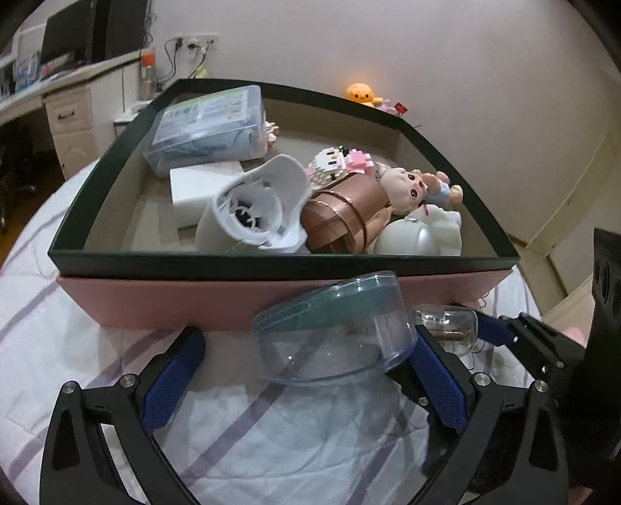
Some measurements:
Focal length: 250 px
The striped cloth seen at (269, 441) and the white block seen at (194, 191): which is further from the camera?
white block

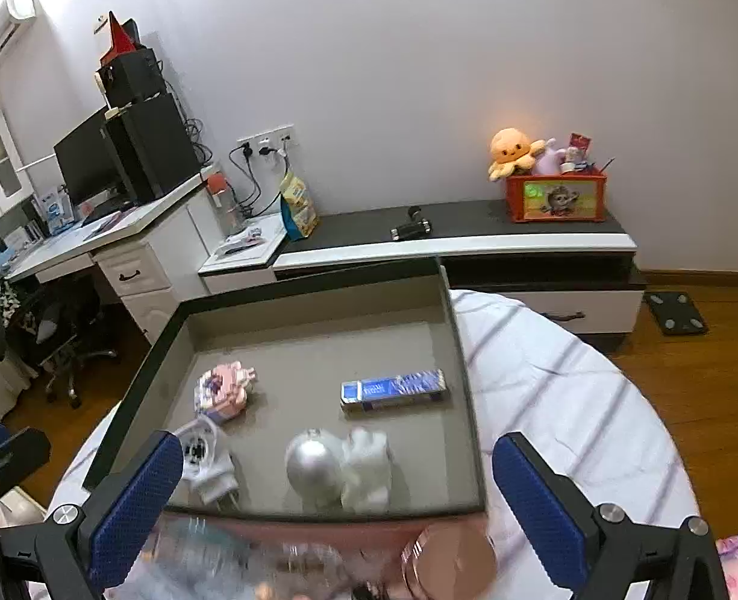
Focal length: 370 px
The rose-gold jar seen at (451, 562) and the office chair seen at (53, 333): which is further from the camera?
office chair

